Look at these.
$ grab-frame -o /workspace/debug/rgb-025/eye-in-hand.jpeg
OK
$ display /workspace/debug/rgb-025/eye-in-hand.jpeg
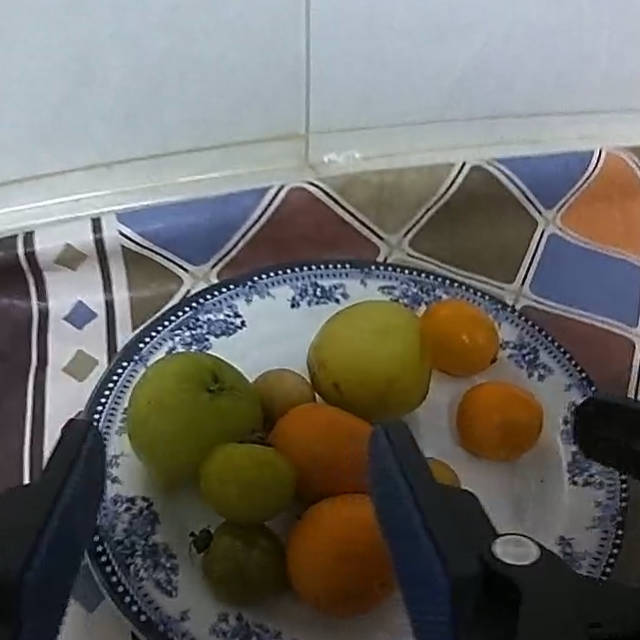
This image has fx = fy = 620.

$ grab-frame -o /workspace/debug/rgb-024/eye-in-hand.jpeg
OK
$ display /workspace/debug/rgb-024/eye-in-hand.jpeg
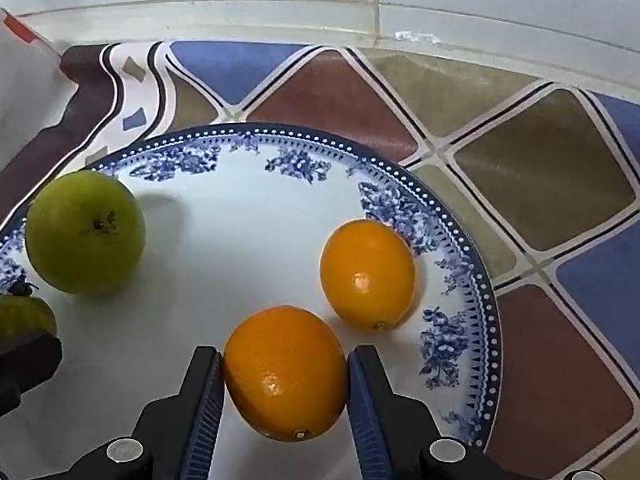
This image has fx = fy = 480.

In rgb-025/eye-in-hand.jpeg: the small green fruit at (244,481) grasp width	30 mm
